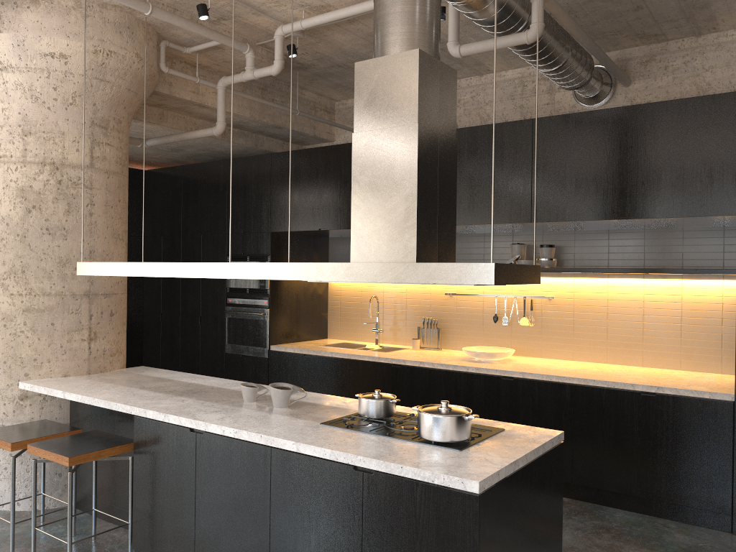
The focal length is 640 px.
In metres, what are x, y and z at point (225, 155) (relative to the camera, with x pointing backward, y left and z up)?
(-7.80, 1.75, 1.47)

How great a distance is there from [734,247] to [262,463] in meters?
4.27

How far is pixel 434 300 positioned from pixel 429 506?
436 centimetres

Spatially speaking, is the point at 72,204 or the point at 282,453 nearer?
the point at 282,453

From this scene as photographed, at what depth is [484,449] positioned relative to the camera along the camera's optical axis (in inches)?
114

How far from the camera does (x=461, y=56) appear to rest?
13.7ft

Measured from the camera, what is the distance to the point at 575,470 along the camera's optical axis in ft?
16.3

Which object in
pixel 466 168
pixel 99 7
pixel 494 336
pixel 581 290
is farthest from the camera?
pixel 494 336

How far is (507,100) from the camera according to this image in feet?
21.0

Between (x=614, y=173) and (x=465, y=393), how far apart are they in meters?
2.17

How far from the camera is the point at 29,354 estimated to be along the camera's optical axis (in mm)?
4581

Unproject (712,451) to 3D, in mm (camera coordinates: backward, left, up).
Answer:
(-4412, -2386, -1211)

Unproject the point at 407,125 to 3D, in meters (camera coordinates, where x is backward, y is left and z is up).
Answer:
(-2.97, -0.18, 0.70)

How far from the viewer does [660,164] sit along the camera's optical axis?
4.62m

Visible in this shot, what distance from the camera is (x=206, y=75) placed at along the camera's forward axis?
6041 millimetres

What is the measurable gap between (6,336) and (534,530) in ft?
12.5

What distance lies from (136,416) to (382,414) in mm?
1443

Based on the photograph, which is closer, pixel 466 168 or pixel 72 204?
pixel 72 204

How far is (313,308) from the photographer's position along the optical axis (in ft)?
24.5

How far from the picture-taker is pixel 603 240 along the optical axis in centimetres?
583

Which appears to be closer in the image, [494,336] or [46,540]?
[46,540]

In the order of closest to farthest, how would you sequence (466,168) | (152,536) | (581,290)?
(152,536)
(466,168)
(581,290)

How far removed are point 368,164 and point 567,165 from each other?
2.49 meters
